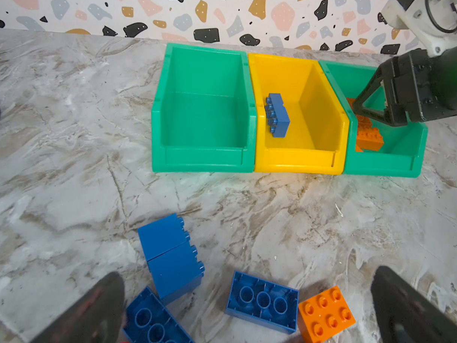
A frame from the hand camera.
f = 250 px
Prompt: Would telling the robot to swing its gripper rightward in the camera frame send it toward it or away from it, with respect to the orange lego seen at (325, 315)?
1. away from it
2. toward it
Response: 2.

Prompt: To drag the yellow container seen at (313, 153) away from the centre of the photo, which way should it be pulled, left or right?
1. left
2. right
Response: 2.

Prompt: Suppose a person claims the orange lego seen at (325, 315) is farther from the lens than the blue brick seen at (278, 118). Is that person right or wrong?
1. wrong
2. right
Response: 1.

Prompt: If the robot collected items in top-down order as shown in the photo, which of the blue brick seen at (278, 118) or the blue lego seen at (263, 303) would be collected later?
1. the blue brick
2. the blue lego
Response: 2.

Prompt: Assuming they are the same real size, which would fill more of this camera's frame, the blue brick seen at (278, 118) or the orange lego seen at (325, 315)?
1. the orange lego
2. the blue brick
Response: 1.

